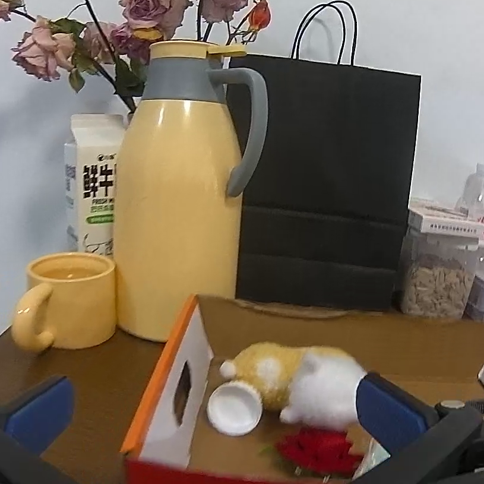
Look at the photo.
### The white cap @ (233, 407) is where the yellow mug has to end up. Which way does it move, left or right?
right

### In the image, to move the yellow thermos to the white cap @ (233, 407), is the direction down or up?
down

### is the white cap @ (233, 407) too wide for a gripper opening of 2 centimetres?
yes

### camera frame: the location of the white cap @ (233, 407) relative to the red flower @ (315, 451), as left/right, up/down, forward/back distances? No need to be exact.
left by 5 centimetres, up by 1 centimetre, forward by 6 centimetres

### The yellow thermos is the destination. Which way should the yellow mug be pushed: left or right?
right

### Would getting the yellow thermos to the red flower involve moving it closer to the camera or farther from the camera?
closer

